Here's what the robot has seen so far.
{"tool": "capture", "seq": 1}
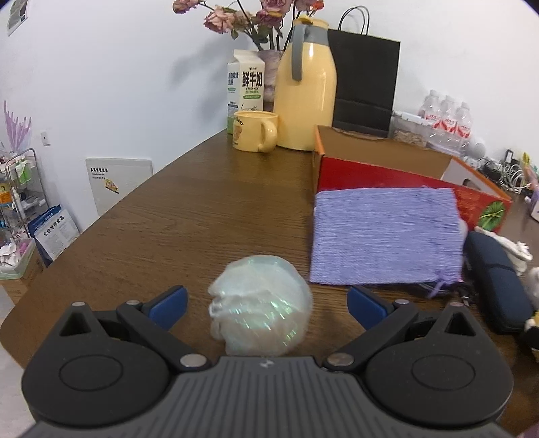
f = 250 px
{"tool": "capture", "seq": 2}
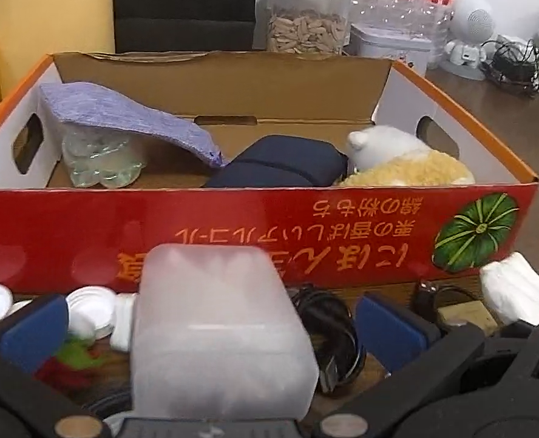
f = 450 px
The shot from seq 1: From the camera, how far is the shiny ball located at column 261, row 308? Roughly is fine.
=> Around 12 centimeters
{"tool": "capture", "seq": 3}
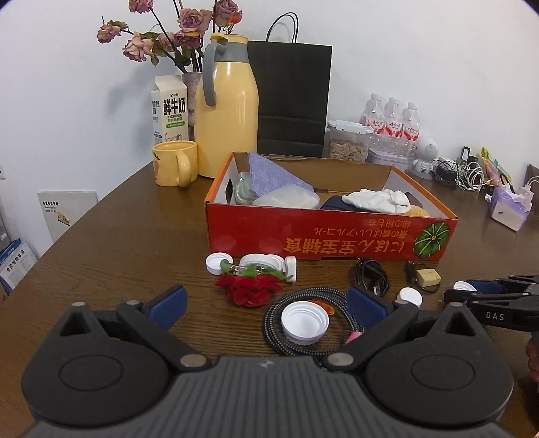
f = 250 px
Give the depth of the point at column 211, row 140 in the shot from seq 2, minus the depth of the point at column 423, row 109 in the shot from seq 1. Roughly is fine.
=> -26 centimeters
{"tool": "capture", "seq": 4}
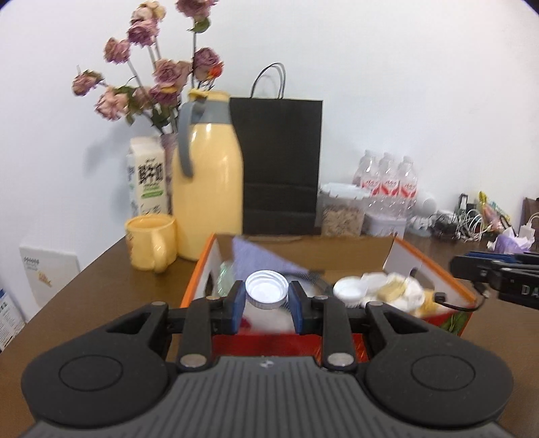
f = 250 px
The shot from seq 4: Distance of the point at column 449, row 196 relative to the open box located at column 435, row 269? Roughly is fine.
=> Around 57 centimeters
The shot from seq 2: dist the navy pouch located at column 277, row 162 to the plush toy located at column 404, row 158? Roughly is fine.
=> Around 8 centimeters
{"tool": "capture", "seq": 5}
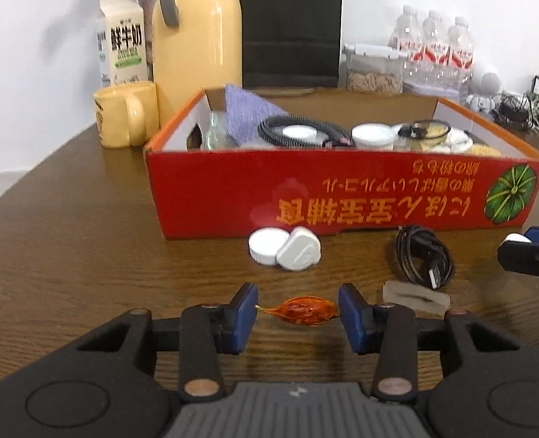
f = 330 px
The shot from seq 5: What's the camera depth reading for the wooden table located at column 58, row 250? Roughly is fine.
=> Around 23 centimeters
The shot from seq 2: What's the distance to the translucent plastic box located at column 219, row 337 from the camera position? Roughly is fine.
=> Around 15 centimeters
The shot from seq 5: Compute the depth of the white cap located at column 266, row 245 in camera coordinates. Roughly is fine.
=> Around 22 centimeters
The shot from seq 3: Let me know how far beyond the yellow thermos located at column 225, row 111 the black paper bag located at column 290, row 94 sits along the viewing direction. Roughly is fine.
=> Around 11 centimeters
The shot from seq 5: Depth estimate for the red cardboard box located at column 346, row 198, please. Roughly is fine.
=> Around 23 centimeters
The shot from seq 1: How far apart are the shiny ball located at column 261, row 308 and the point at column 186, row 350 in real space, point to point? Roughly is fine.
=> Around 6 centimeters
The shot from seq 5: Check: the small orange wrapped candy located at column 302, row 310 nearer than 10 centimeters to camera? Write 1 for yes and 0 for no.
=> 0
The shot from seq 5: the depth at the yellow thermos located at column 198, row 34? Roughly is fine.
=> Around 40 centimeters
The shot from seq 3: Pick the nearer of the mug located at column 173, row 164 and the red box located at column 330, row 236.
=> The red box
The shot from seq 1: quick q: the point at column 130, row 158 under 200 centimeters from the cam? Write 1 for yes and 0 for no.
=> 1
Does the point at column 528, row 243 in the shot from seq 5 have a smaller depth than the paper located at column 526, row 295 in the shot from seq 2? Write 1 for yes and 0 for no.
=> 1
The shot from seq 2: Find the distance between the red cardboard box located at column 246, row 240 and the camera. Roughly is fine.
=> Around 22 centimeters
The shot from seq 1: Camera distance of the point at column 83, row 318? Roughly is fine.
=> Around 7 centimeters
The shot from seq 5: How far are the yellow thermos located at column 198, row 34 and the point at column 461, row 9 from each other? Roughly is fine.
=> Around 60 centimeters
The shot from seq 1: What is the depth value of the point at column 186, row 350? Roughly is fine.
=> Around 6 centimeters
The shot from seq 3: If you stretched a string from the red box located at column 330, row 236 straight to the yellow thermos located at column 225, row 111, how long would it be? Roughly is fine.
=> Around 33 centimeters
